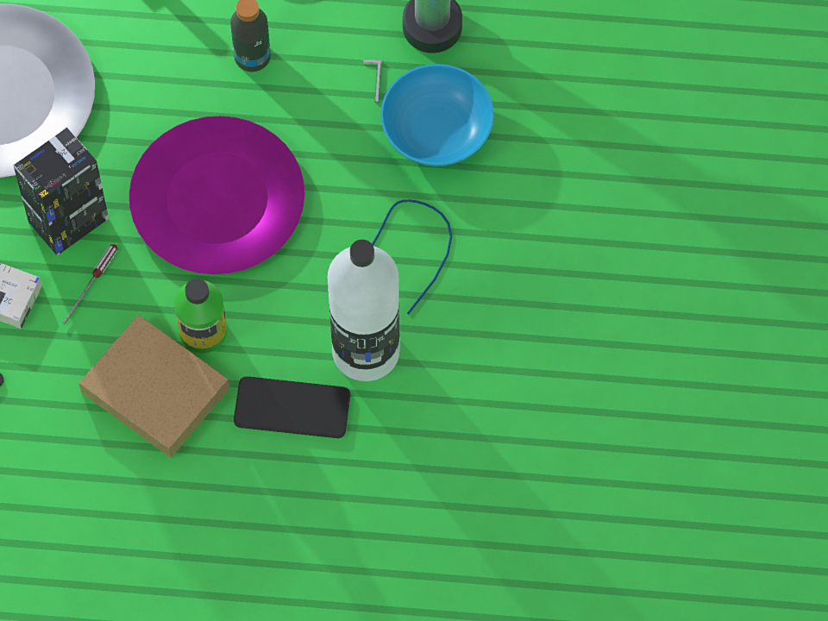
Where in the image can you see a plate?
(216, 195)

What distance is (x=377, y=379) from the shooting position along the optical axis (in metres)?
4.078

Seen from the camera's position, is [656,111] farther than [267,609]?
Yes

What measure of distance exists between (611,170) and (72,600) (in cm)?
92.0

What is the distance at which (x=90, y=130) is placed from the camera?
422.4 centimetres

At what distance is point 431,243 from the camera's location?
13.638ft

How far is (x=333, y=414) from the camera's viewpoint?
405.1cm

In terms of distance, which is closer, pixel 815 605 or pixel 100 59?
pixel 815 605

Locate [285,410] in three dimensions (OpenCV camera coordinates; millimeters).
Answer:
(-165, 130, 4053)

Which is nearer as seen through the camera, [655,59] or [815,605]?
[815,605]

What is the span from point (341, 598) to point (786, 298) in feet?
2.332

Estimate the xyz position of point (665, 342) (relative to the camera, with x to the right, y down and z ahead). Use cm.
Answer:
(32.8, 4.2, 410.0)

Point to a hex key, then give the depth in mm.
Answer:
[378, 77], 4250 mm

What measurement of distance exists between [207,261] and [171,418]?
0.769 ft

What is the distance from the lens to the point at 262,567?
3.977 meters

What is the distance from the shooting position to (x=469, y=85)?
4221 mm

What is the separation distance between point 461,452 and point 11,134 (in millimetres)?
754

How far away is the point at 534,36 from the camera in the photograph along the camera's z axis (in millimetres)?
4281

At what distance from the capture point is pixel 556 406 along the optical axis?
4064 mm
